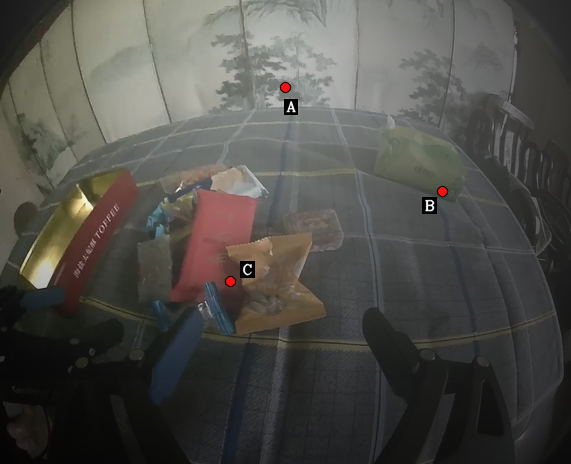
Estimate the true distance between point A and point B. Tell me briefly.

I get 0.901 m.

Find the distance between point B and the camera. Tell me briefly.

Estimated at 0.237 m.

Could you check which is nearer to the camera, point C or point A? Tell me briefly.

I'd say point C.

